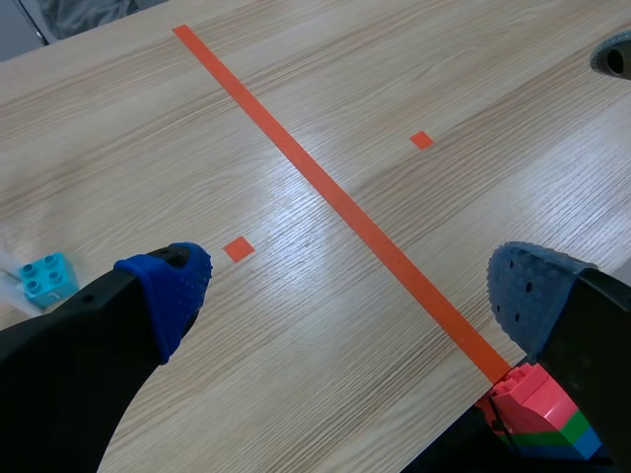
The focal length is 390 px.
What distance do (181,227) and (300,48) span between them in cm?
25.7

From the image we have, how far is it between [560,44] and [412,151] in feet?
0.810

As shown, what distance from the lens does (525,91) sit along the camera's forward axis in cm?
41.4

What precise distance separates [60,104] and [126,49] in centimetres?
10.3

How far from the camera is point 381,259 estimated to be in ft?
1.069

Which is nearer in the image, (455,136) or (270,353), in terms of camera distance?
(270,353)

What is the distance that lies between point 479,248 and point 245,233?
7.96 inches

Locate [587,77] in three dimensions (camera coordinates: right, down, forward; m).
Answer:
(0.295, -0.183, 0.422)

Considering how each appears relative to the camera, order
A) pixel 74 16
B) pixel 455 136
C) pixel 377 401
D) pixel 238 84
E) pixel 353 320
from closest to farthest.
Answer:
1. pixel 377 401
2. pixel 353 320
3. pixel 455 136
4. pixel 238 84
5. pixel 74 16

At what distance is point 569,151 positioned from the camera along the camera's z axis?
0.376 meters

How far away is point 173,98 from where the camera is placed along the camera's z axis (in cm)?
41.6

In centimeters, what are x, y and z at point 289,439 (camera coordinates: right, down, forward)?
(-2.0, 13.5, 26.5)

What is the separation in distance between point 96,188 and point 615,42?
0.405m

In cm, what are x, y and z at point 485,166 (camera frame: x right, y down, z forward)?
(15.9, -7.4, 36.9)

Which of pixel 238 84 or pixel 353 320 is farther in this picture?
pixel 238 84

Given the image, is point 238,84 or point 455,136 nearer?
point 455,136

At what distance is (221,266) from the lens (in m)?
0.324

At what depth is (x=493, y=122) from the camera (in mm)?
393

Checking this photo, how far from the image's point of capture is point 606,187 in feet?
1.169

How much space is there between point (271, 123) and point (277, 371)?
24.5 cm

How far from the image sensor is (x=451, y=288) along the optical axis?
31.3cm

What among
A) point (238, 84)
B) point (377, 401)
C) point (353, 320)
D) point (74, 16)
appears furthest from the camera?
point (74, 16)

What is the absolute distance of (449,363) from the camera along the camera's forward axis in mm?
287
